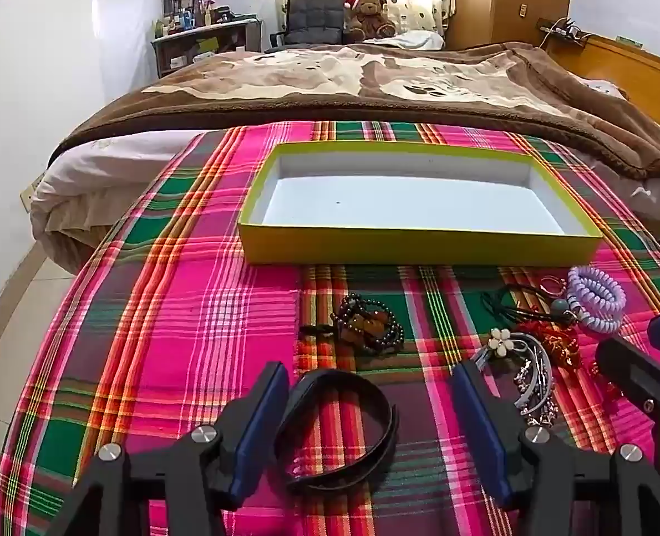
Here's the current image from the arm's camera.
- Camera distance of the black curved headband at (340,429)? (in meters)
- 0.152 meters.
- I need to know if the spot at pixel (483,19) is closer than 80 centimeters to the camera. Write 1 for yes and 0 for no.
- 0
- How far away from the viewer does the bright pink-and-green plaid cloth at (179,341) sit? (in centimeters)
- 19.3 centimeters.
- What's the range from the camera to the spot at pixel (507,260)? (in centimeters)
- 22.7 centimeters.
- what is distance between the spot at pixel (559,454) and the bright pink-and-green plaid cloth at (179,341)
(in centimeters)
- 19.9 centimeters.
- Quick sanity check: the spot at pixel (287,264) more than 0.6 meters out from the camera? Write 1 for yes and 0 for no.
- 0
